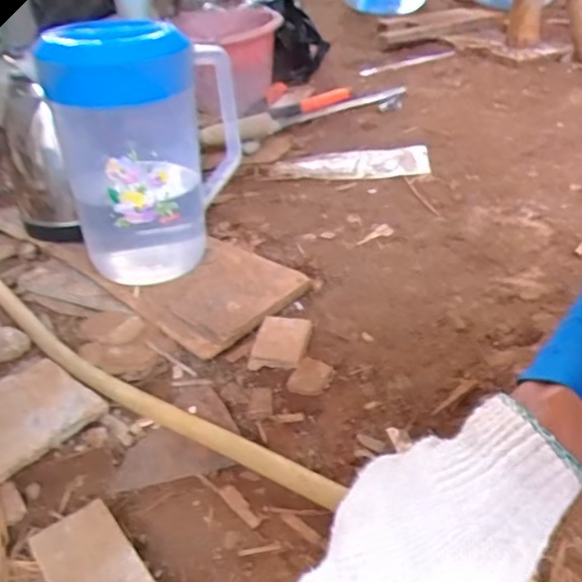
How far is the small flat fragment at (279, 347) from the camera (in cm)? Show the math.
Opposite edges: (253, 343), (308, 343)
True size ≈ 5.7 cm
Size in pixels = 308 - 253 = 55 px
Focal length ≈ 570 px
Distance from the camera = focal length * true size / size in pixels = 570 * 5.7 / 55 = 59.1 cm
